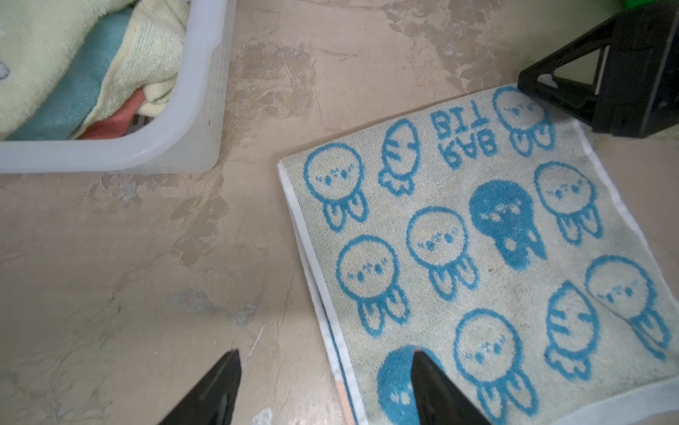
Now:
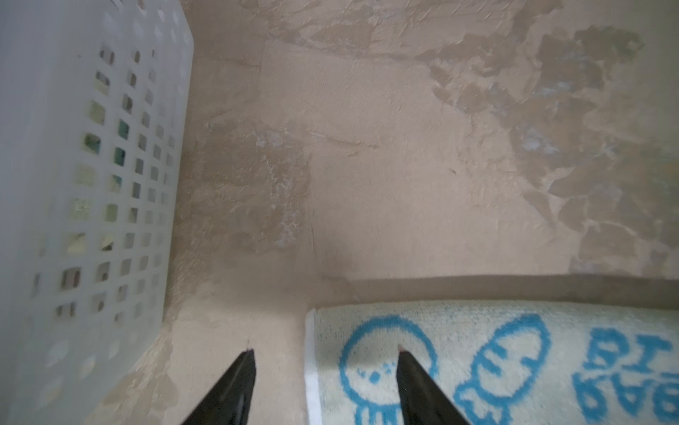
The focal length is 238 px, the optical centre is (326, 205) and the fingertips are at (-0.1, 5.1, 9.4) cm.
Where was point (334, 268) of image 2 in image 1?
[334, 124]
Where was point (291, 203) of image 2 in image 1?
[303, 88]
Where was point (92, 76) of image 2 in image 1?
out of view
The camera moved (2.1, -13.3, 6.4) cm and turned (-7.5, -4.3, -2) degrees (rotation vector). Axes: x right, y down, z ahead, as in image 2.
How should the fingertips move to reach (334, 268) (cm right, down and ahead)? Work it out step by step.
In image 1: (334, 124)
Lens distortion: small
Without the rotation = (334, 124) rotated by (7.5, 4.3, 2) degrees = (357, 87)
Disparity in y = 87 − 268 = -181 px
Pixels from centre = 87 − 205 = -118 px
Depth = (focal length × move down − pixels from centre × move ahead) / disparity = (238 × (-13.3) − (-118) × 6.4) / (-181) = (-3165.4 − (-755.2)) / (-181) = -2410.2 / (-181) = 13.3 cm
Right of the camera ≈ 0.5 cm
Down from the camera ≈ 3.3 cm
Offset = (right, down, depth) − fingertips = (0.5, 3.3, 13.3) − (-0.1, 5.1, 9.4) = (0.6, -1.8, 3.9) cm
Between the fingers? no
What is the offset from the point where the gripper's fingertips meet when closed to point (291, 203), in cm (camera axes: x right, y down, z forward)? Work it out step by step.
In image 1: (303, 88)
Lens distortion: small, but non-square pixels can throw off triangulation
Depth ≈ 15.1 cm
Right of the camera = (x − centre x) × depth / focal length = (291 − 326) × 15.1 / 238 = -2.2 cm
Down from the camera = (y − centre y) × depth / focal length = (203 − 205) × 15.1 / 238 = -0.1 cm
Offset = (right, down, depth) − fingertips = (-2.2, -0.1, 15.1) − (-0.1, 5.1, 9.4) = (-2.1, -5.2, 5.7) cm
Between the fingers? no
